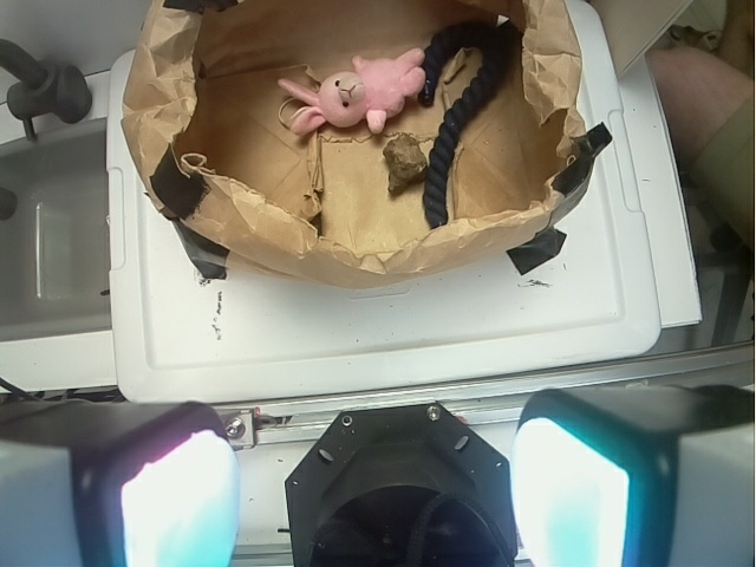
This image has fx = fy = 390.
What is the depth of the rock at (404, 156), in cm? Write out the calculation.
Actual span ≈ 3.5 cm
Edges: (401, 134), (409, 184)
Span in the image = √((409 - 401)² + (184 - 134)²) = 51 px
Depth = focal length × actual span / span in the image = 390 × 3.5 / 51 = 26.8 cm
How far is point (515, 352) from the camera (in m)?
0.277
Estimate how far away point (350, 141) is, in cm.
29.6
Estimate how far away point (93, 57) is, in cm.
30.5
